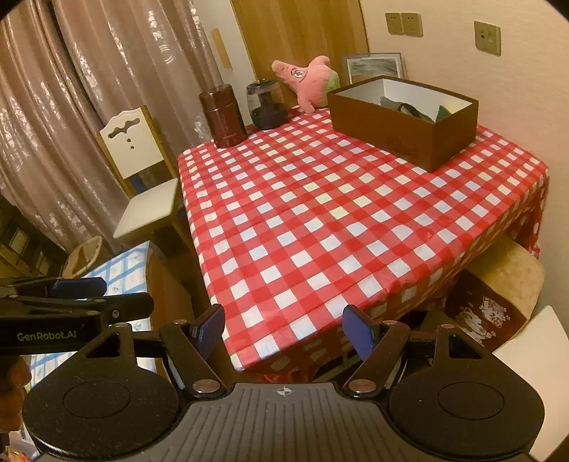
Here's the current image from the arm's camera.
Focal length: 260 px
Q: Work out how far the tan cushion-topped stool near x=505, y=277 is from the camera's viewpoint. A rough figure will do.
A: 47 cm
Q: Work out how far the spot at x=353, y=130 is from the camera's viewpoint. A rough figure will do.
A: 63 cm
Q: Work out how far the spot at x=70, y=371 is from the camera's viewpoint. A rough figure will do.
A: 5 cm
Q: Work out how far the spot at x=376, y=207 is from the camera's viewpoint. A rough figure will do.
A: 46 cm
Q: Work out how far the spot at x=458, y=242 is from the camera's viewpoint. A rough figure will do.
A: 36 cm
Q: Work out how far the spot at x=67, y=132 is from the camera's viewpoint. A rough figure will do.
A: 116 cm
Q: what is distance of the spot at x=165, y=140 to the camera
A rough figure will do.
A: 149 cm
